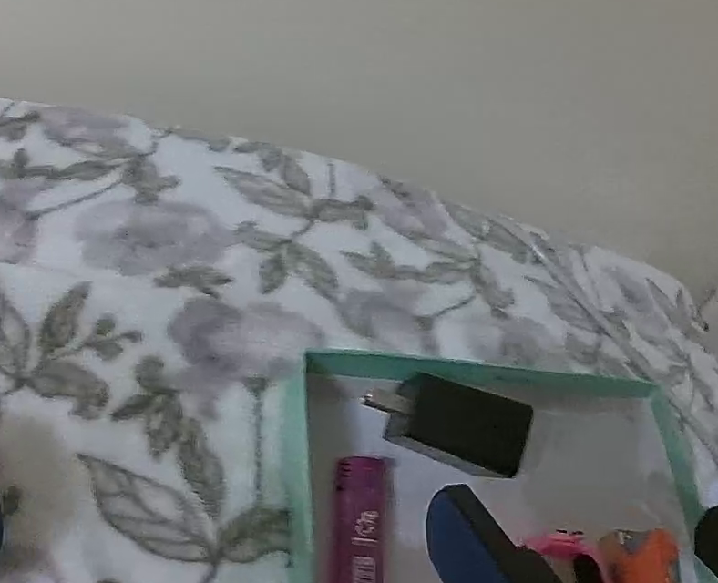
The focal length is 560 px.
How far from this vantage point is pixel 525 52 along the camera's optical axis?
1.093ft

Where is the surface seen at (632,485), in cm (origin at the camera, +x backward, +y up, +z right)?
(-27.6, -10.1, 16.0)

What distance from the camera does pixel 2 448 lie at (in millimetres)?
169

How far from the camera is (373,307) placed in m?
0.287

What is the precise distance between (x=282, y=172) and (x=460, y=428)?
196 millimetres

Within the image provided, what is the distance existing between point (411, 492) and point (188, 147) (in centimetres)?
23.2

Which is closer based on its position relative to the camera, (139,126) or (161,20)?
(161,20)

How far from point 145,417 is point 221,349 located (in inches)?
1.85

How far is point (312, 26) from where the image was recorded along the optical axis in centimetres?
31.3

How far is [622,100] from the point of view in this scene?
357 millimetres

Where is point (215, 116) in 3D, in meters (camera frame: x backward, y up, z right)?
(-0.343, 0.115, -0.088)

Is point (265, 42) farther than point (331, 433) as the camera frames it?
Yes

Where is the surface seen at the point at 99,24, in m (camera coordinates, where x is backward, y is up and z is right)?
(-0.290, 0.170, -0.148)

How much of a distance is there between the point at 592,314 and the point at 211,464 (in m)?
0.274

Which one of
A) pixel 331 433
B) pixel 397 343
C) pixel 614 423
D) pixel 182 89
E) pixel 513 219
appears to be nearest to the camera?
pixel 331 433

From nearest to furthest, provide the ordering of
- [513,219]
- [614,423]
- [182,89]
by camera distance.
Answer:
1. [614,423]
2. [182,89]
3. [513,219]

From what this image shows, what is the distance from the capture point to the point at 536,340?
32.2 cm

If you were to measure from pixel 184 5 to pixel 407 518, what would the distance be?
0.298 metres

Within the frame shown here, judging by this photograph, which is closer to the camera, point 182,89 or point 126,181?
point 126,181

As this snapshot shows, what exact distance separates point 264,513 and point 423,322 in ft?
0.445

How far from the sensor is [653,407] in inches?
11.72

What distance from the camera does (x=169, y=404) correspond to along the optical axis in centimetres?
21.0

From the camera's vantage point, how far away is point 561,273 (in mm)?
379
